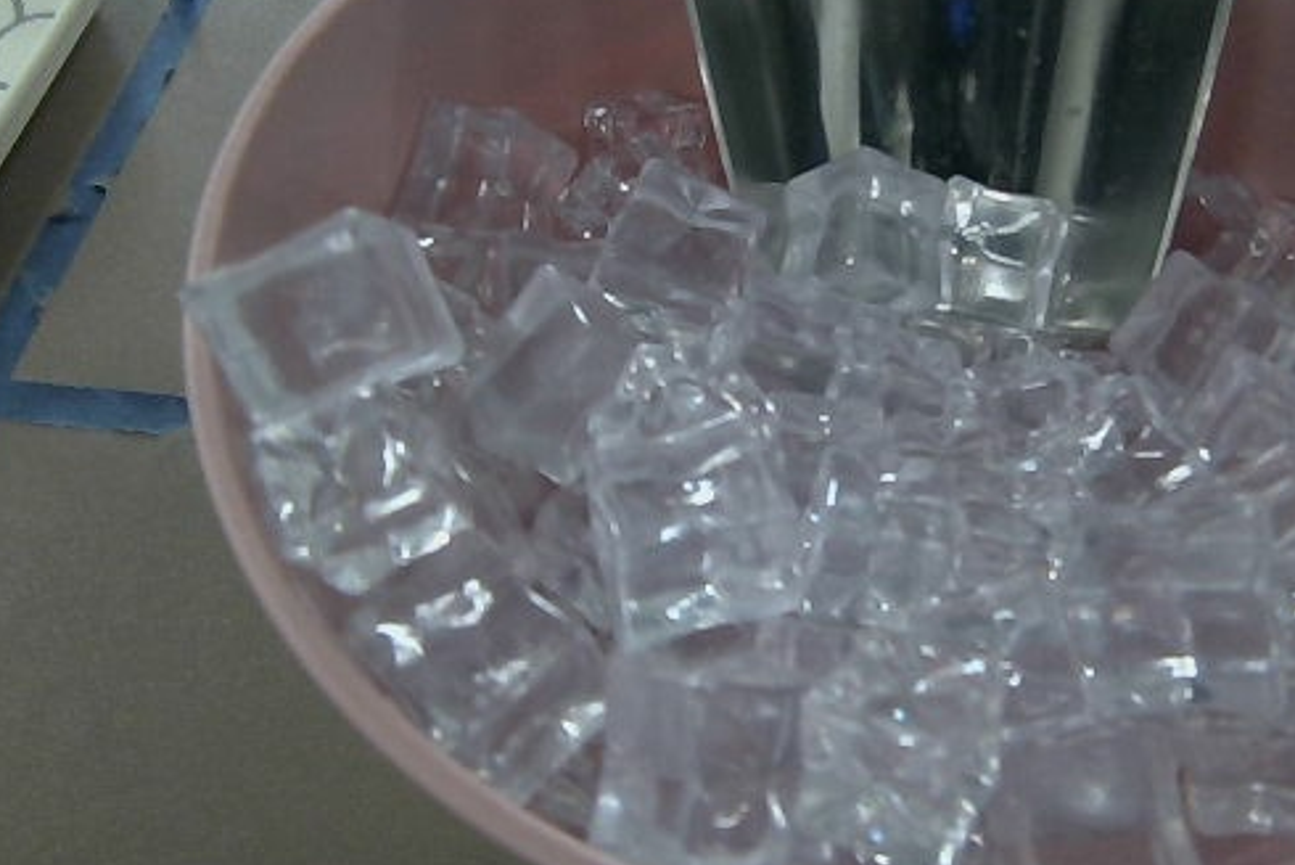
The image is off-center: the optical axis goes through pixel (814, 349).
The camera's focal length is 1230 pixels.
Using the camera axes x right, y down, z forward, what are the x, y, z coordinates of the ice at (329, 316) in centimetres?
(-6.9, -0.5, 17.5)
